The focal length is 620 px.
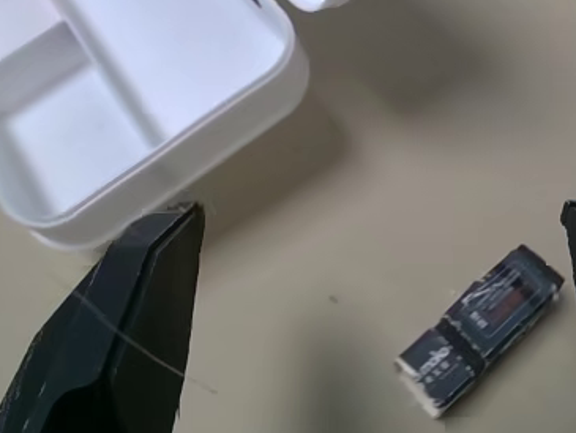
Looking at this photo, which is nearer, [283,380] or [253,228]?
[283,380]

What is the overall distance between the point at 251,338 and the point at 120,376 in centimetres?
8.5

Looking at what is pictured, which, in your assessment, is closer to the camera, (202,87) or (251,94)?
(251,94)

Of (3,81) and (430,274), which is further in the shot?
(3,81)

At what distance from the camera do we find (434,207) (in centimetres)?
17.1

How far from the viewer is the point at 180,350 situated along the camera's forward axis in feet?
0.349

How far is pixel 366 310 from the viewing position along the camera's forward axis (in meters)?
0.162

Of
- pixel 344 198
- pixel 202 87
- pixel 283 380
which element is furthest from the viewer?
pixel 202 87

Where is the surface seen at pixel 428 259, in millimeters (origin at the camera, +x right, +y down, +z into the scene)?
(38, 12, 165)

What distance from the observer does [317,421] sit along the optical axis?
15.2 cm

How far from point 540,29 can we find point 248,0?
95 millimetres

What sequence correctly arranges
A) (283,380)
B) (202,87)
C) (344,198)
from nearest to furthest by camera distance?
(283,380)
(344,198)
(202,87)

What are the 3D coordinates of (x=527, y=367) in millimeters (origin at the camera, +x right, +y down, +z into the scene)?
(58, 37, 148)

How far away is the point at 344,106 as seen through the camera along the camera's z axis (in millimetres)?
195

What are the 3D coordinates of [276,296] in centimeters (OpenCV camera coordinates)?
(-0.3, 2.1, 16.8)

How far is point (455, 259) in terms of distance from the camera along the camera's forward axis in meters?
0.164

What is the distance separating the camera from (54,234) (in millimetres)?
173

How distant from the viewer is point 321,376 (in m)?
0.156

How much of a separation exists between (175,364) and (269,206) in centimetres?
8.4

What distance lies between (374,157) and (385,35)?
0.049 meters

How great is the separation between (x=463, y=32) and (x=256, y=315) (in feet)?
0.371

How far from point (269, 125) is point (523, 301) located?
87mm

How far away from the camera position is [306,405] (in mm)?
154
